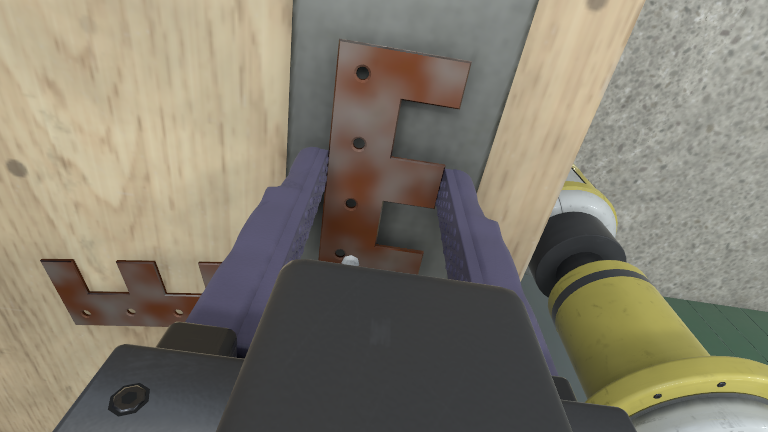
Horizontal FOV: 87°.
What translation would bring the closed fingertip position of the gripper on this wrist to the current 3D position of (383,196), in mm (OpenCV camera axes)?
(0, 8, 1)

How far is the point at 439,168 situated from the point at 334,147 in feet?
0.14

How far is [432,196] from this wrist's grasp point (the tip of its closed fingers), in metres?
0.02

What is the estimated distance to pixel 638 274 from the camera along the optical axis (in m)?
0.43

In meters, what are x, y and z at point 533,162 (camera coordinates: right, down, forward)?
(0.065, -0.023, 0.176)

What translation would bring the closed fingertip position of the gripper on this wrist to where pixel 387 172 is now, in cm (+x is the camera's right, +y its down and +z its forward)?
(0.1, -0.1, -0.4)

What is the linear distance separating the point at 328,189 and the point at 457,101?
62 millimetres

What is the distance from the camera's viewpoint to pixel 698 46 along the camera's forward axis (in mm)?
974

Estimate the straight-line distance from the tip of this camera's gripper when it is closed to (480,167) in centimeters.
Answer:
4.3

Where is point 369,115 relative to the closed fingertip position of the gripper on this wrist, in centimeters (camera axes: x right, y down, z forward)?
(-0.5, -2.2, -1.6)

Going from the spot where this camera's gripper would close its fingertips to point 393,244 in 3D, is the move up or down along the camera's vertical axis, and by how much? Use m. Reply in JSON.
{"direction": "down", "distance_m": 0.030}

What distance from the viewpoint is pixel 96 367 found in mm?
257

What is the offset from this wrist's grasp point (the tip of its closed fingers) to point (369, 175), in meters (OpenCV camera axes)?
(-0.006, 0.000, -0.004)

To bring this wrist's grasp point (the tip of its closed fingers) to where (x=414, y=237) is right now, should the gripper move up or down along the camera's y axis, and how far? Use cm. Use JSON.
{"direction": "down", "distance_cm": 2.7}

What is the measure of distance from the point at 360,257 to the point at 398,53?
89 mm

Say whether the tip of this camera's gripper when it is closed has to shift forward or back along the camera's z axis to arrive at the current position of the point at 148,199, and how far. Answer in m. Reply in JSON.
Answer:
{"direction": "forward", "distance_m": 0.023}

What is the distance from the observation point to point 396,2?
0.471 feet

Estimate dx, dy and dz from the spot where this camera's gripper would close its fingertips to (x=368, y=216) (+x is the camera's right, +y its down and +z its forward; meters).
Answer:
(-0.007, 0.016, 0.006)

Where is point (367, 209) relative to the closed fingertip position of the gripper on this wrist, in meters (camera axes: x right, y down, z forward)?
(-0.007, 0.013, 0.004)

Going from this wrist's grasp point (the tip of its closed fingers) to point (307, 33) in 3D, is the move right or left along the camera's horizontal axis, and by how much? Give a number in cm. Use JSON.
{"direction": "left", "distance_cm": 2.8}
